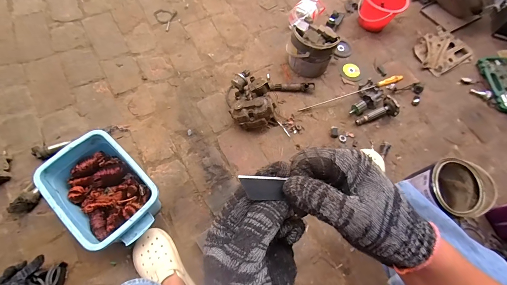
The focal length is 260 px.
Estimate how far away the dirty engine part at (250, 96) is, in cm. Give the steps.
Edges: (248, 70), (248, 130)
True span ~ 19.8 cm
Apparent span = 130 - 70 = 60 px
Distance from the camera = focal length * true span / apparent span = 260 * 19.8 / 60 = 85.8 cm
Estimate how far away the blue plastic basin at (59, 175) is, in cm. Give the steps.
Edges: (63, 147), (137, 239)
True span ~ 31.1 cm
Apparent span = sqrt((137 - 63)**2 + (239 - 147)**2) = 118 px
Distance from the camera = focal length * true span / apparent span = 260 * 31.1 / 118 = 68.5 cm
